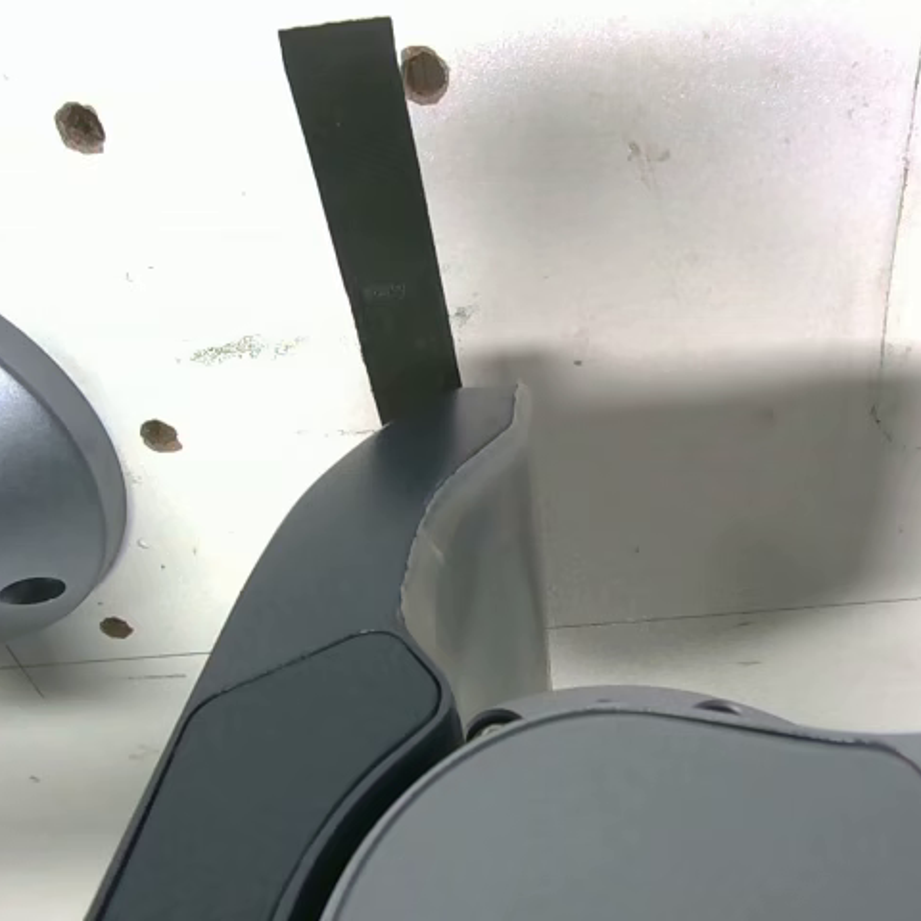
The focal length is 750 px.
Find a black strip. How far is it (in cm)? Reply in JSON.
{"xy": [342, 68], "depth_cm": 13.1}
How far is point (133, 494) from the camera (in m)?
0.183
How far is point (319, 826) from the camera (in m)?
0.059
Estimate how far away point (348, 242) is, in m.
0.148
